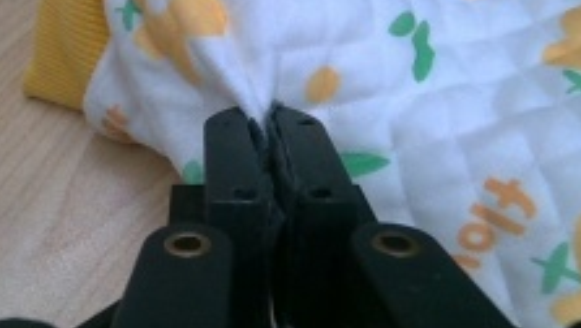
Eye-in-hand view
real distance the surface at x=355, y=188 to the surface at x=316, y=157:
0.7 cm
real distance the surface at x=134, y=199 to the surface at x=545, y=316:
9.5 cm
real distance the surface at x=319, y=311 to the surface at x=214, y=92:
3.8 cm
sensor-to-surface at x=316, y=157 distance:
7.9 cm
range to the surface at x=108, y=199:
14.2 cm
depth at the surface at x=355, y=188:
8.0 cm
